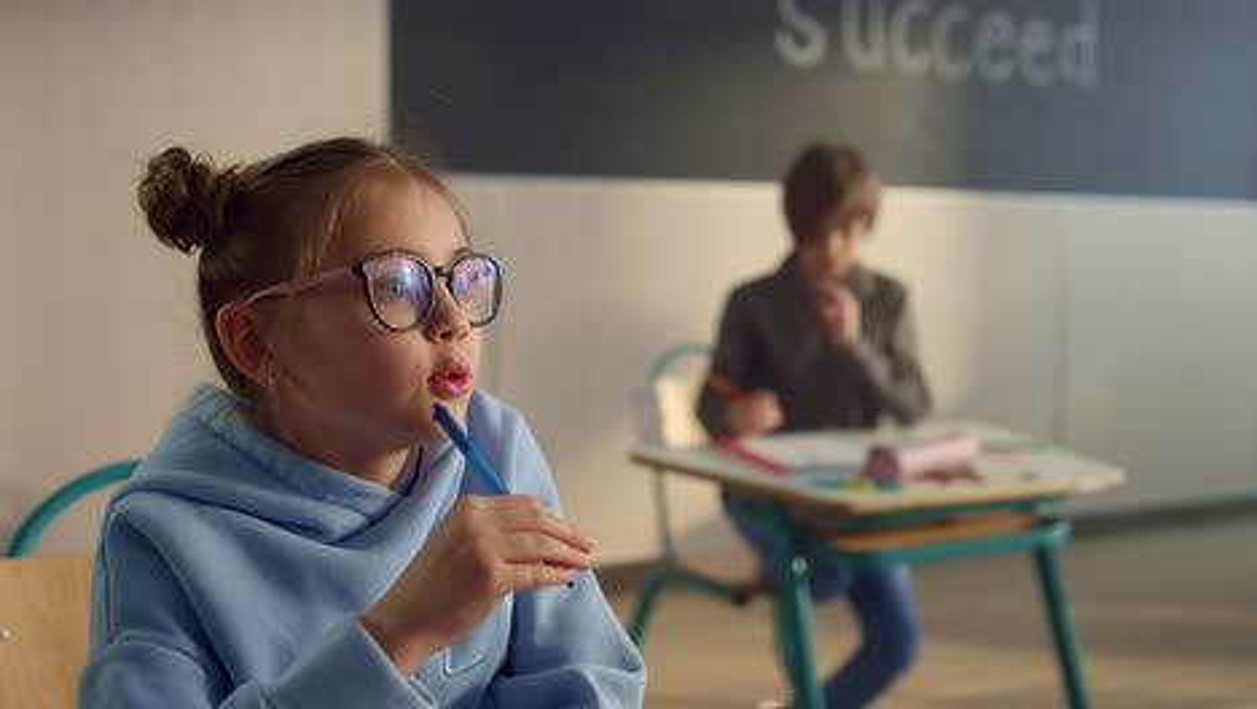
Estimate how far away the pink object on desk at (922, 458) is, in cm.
207.0
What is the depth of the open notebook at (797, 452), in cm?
220.5
